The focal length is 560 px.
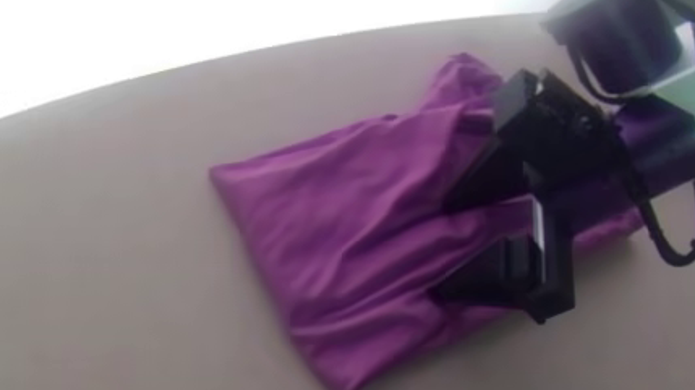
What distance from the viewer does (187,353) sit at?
1.008 ft

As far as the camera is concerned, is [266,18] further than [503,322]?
Yes

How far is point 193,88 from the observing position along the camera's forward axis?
0.435 meters

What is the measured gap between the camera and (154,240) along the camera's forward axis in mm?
345

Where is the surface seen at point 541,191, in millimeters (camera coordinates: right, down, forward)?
(111, -4, 306)

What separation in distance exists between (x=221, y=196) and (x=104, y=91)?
0.447ft

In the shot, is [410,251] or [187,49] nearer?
[410,251]

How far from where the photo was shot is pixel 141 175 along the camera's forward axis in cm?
37.1

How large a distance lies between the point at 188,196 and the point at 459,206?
7.62 inches

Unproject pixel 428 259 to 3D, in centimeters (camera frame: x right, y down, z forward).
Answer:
(5.6, 4.3, 38.3)

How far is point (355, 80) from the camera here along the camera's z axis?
0.495 m

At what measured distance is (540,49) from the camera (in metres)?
0.640

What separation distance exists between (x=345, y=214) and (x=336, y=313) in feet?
0.236

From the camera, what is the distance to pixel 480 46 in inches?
23.51

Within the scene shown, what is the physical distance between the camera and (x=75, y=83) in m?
0.617

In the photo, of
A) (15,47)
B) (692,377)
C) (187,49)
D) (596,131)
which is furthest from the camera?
(187,49)

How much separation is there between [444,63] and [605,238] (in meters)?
0.220

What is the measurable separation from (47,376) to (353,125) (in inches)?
11.25

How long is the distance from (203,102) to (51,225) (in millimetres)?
157

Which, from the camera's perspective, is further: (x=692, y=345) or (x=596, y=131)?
(x=692, y=345)

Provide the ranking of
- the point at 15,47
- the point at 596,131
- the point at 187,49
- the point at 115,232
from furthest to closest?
the point at 187,49 > the point at 15,47 > the point at 115,232 > the point at 596,131

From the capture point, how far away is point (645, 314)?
1.449 ft

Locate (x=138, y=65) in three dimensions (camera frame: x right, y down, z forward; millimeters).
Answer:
(-256, -170, 659)
